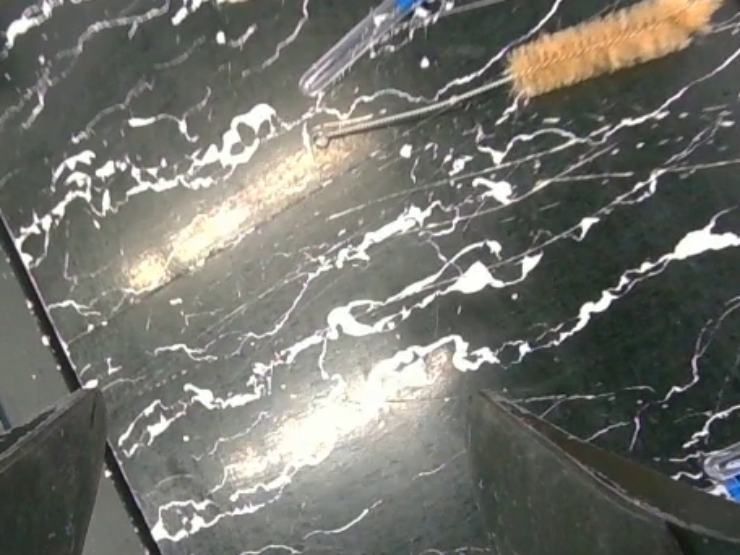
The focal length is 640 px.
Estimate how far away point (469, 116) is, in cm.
34.1
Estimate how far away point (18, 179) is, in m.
0.436
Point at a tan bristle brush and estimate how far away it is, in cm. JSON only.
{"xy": [653, 28], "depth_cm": 29.3}
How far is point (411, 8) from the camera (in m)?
0.345
